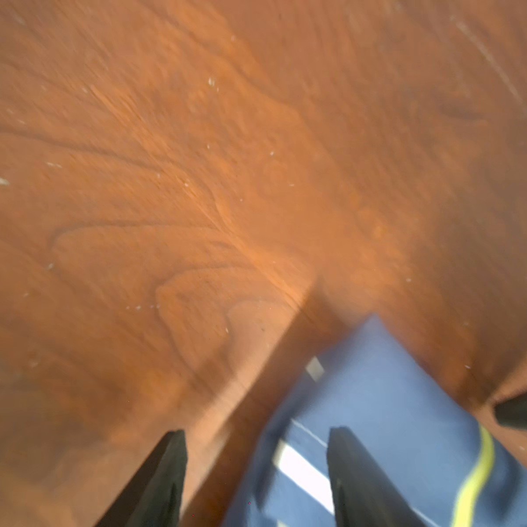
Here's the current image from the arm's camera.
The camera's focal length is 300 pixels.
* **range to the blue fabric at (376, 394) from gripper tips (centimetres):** 7
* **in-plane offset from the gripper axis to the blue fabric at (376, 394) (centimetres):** 5 right, 2 down
